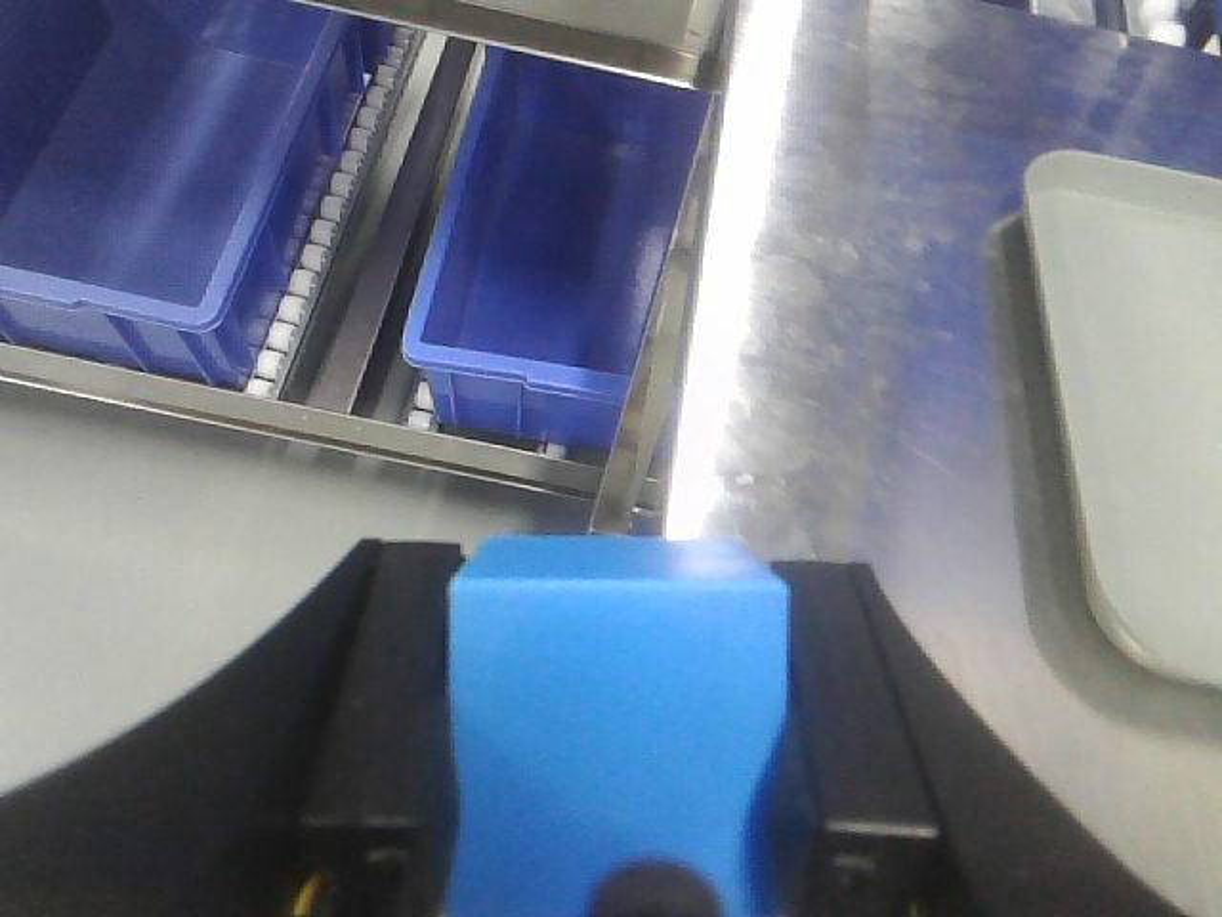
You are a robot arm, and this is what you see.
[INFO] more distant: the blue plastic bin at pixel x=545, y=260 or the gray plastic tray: the blue plastic bin
